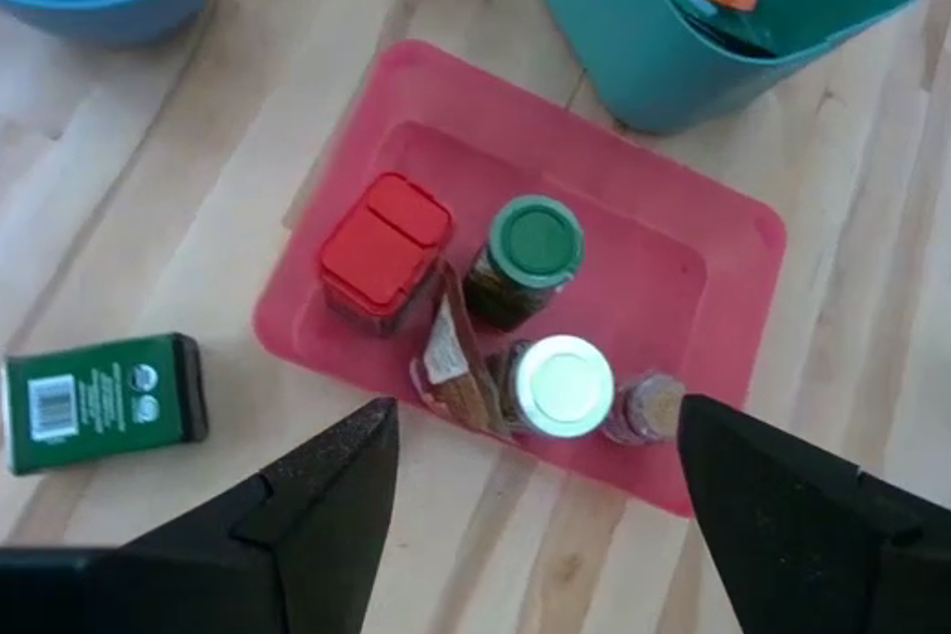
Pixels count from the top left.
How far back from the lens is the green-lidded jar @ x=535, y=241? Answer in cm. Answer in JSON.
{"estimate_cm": 26.8}
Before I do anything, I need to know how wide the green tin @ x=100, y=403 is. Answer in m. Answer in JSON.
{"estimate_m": 0.055}
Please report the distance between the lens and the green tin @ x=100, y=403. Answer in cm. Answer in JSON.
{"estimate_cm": 29.1}
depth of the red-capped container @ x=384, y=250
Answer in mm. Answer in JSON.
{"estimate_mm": 280}
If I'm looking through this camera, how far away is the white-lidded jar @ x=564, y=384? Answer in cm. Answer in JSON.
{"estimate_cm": 25.9}
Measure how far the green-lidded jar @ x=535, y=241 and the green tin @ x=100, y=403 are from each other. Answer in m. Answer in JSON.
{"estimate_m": 0.227}
